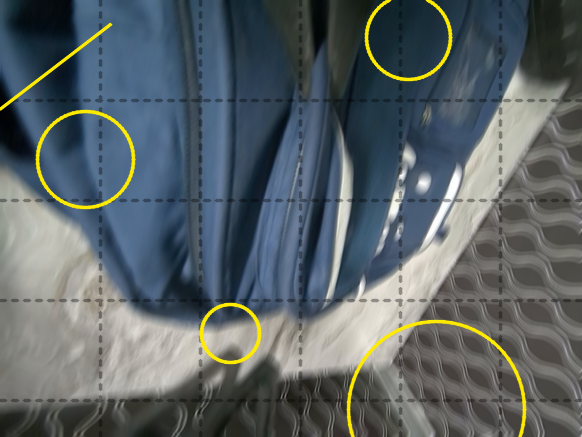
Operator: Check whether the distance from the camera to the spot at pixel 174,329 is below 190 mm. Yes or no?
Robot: No.
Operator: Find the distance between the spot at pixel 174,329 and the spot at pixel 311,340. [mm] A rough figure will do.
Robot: 240 mm.
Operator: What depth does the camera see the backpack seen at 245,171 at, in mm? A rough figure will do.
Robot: 103 mm.
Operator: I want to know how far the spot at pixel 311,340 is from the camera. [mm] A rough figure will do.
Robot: 466 mm.
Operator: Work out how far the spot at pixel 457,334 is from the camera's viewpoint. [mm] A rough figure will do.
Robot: 472 mm.
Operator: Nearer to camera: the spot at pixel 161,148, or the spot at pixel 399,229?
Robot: The spot at pixel 161,148.
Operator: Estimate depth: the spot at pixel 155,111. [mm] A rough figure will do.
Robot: 94 mm.
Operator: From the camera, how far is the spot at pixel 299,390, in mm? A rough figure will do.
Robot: 540 mm.
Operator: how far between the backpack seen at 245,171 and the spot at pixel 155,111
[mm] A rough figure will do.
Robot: 36 mm.
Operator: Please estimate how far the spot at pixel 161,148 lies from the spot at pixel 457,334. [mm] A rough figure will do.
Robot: 600 mm.
